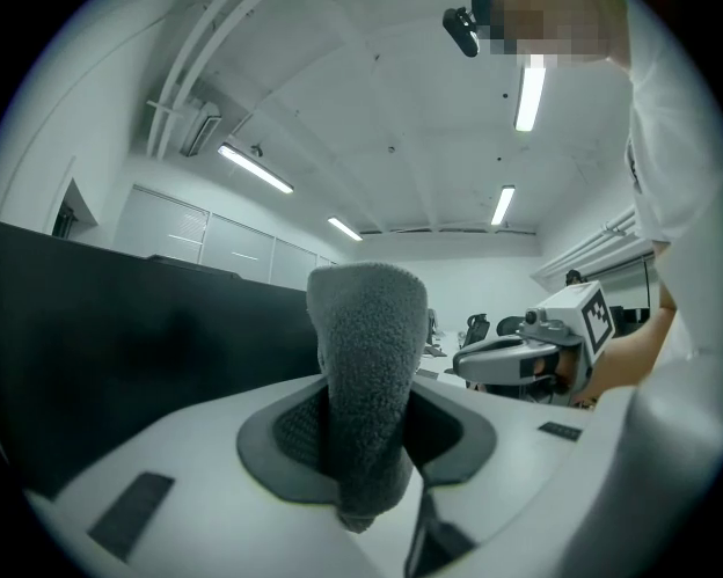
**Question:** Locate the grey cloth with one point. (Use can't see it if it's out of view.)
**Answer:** 371,379

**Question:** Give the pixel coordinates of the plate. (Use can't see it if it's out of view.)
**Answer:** can't see it

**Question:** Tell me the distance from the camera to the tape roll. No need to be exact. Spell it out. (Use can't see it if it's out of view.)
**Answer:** can't see it

